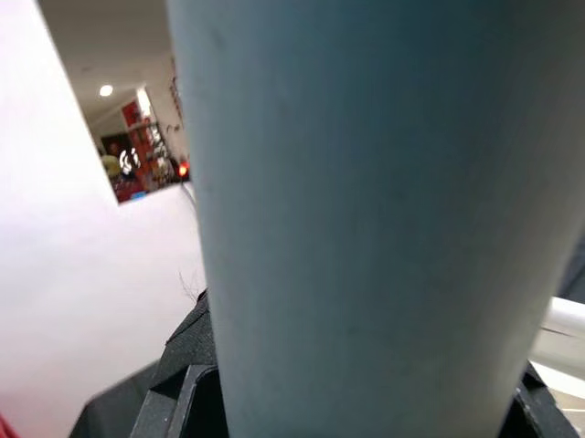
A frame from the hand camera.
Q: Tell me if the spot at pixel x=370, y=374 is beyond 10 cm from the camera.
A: nope
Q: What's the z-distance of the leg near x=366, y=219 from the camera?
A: 4.3 cm
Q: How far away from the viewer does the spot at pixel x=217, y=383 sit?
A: 6.5 cm
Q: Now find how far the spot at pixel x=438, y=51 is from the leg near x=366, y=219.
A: 1.9 cm
